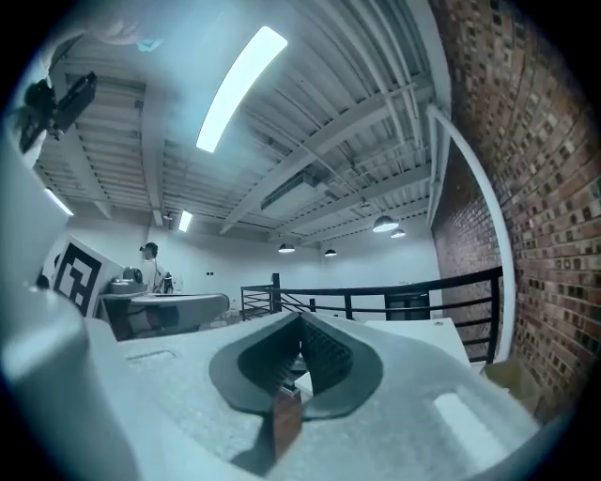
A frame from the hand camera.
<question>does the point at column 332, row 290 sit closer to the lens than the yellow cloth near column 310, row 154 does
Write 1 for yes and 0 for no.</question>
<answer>I don't see any yellow cloth in this image.</answer>
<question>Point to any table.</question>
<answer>column 413, row 329</answer>
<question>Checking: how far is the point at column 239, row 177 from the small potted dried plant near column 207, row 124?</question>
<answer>This image doesn't seem to have a small potted dried plant in it.</answer>
